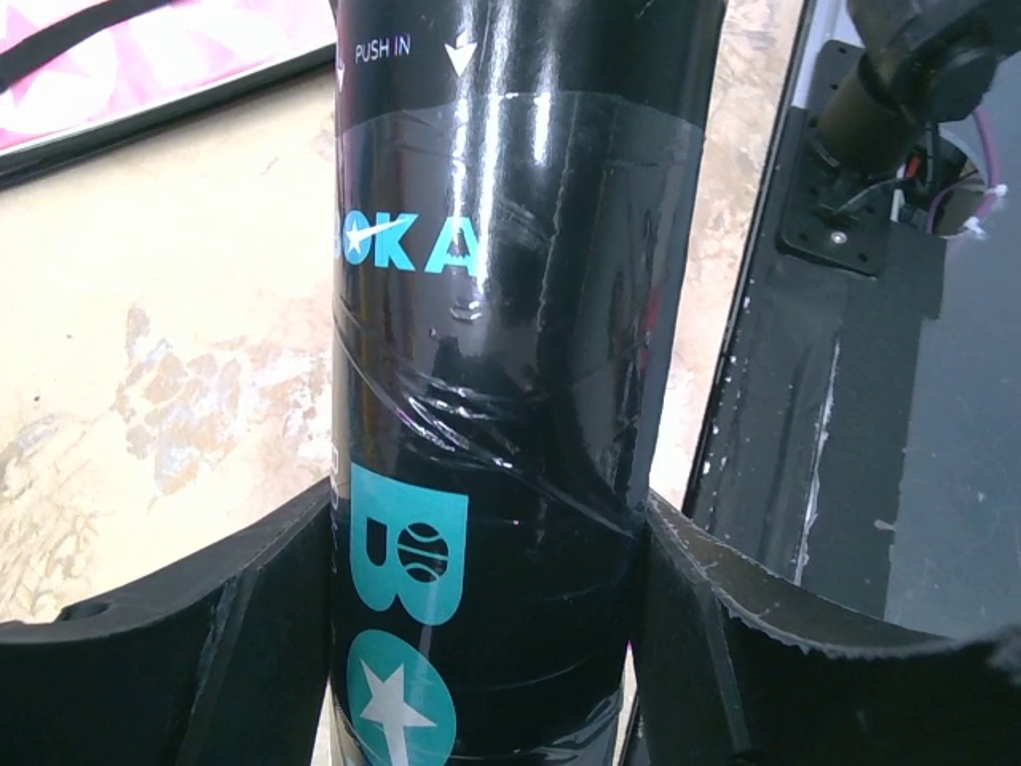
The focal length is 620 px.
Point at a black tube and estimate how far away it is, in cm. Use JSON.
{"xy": [519, 136], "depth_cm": 7.7}
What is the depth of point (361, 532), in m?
0.099
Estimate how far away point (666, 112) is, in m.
0.083
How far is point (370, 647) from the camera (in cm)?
10.3
